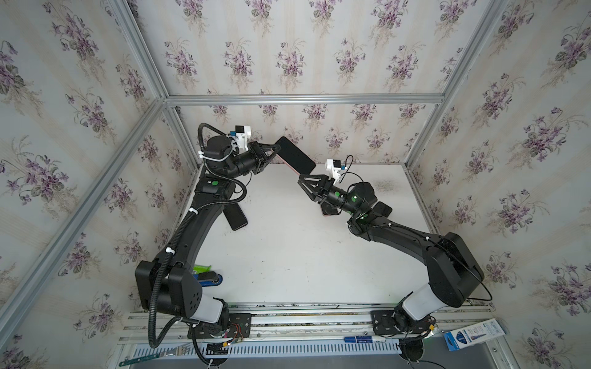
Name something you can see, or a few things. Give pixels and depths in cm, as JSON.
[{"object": "green ruler strip", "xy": [149, 356], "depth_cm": 68.3}, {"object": "blue white box", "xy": [458, 338], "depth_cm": 71.3}]
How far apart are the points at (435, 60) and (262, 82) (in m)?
0.708
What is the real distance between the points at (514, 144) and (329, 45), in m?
0.717
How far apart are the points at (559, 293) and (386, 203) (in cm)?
58.6
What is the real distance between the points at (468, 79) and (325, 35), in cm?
59.0
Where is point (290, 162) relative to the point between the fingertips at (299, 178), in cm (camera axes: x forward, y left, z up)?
-0.9, 2.7, 5.0
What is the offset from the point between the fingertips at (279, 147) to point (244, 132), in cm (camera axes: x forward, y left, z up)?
-3.3, 10.0, 4.0
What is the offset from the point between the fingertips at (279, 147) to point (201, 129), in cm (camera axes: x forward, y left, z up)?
-14.8, 18.1, 2.0
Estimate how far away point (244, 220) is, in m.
0.987
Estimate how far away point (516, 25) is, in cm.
70.2
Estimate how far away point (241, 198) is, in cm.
55.3
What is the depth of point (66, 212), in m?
0.566
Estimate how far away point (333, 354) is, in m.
0.699
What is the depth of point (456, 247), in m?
0.467
